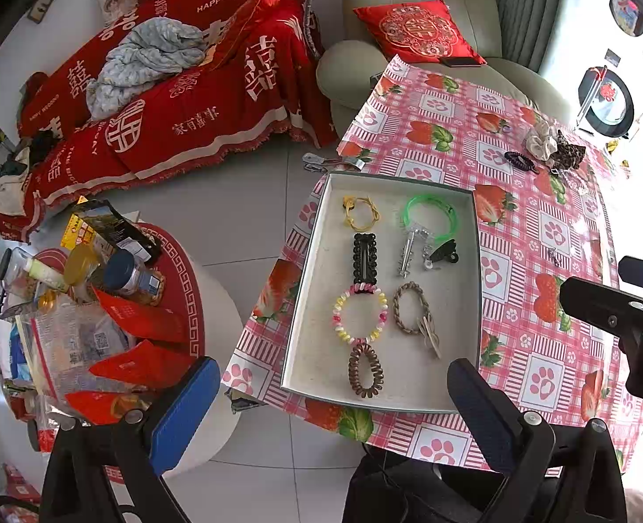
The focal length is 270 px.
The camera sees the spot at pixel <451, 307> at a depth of 30 cm.
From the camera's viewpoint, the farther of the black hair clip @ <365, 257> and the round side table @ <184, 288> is the round side table.
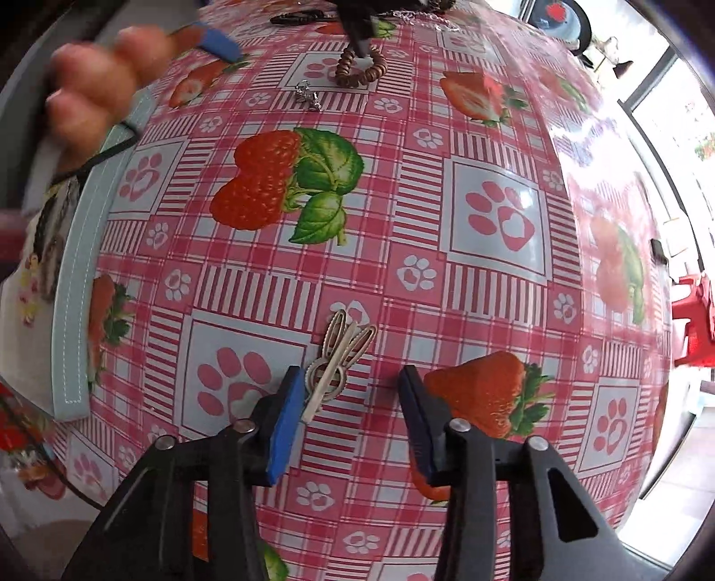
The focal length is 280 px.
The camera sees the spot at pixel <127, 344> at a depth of 13 cm.
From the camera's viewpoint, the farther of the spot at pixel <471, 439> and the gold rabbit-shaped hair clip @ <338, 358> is the gold rabbit-shaped hair clip @ <338, 358>.
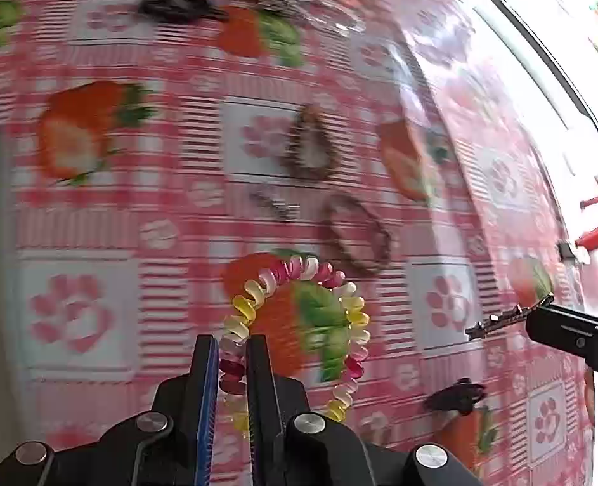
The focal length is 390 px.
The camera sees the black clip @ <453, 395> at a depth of 24 cm.
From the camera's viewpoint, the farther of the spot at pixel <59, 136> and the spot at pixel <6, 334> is the spot at pixel <59, 136>.
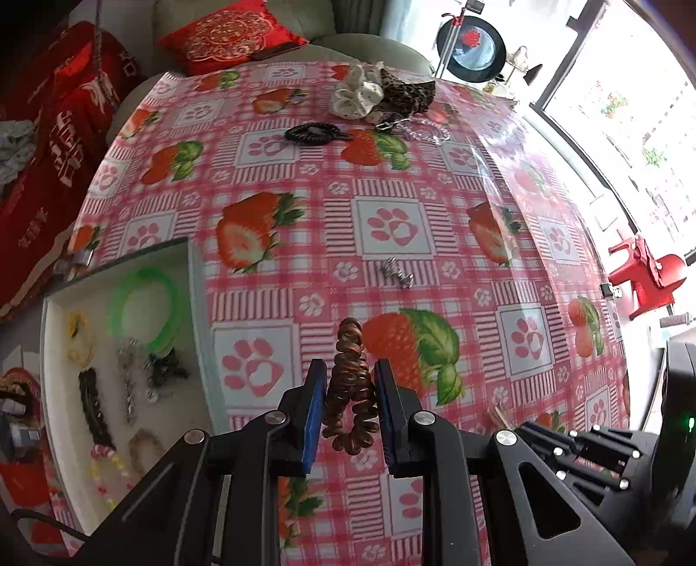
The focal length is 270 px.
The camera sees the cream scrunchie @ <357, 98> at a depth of 28 cm.
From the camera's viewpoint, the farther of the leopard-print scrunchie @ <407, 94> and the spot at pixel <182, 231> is the leopard-print scrunchie @ <407, 94>.
